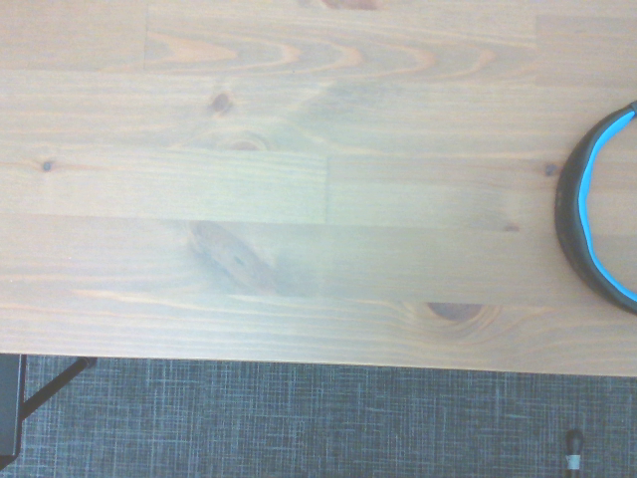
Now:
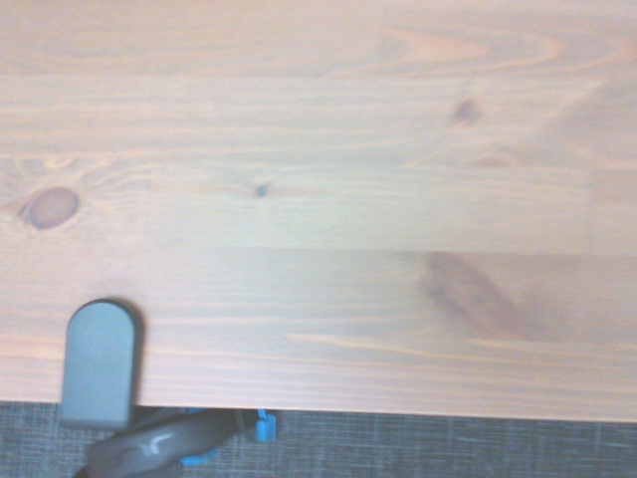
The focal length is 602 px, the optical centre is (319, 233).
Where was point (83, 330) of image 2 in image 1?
out of view
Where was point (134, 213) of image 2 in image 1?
out of view
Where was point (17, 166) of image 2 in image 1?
out of view
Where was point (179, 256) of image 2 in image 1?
out of view
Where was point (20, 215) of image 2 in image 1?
out of view
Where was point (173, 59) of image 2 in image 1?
out of view
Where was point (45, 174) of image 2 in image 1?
out of view
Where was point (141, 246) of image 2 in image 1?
out of view
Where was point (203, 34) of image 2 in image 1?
out of view
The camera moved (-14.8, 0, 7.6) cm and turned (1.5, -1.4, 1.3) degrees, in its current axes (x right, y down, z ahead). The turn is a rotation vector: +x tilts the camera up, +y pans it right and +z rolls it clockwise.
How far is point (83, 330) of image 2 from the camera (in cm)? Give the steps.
Same point in image 1: out of view, so can't triangulate
Estimated depth ≈ 31.8 cm
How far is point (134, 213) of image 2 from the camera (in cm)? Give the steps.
Same point in image 1: out of view, so can't triangulate
Estimated depth ≈ 31.5 cm
